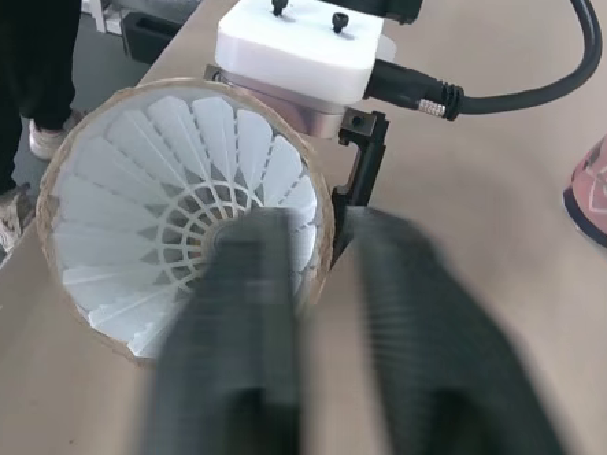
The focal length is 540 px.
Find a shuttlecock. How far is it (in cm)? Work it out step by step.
Pixel: (185, 155)
Endpoints: (47, 256), (311, 161)
Span in pixels = sqrt((311 - 47)**2 + (256 - 161)**2) = 281 px
Actual span ~ 7.1 cm
Distance = focal length * actual span / span in pixels = 540 * 7.1 / 281 = 13.6 cm
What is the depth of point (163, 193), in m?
0.15
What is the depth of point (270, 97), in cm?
16.9
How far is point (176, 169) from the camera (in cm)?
15.1
